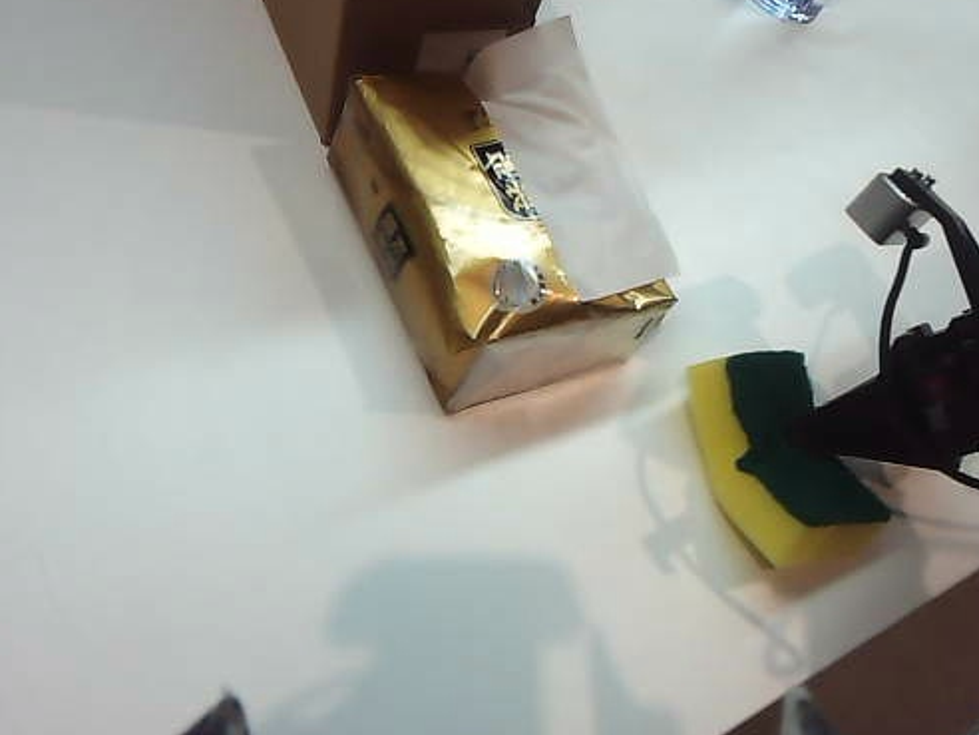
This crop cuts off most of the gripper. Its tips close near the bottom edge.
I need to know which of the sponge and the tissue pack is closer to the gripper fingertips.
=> The tissue pack.
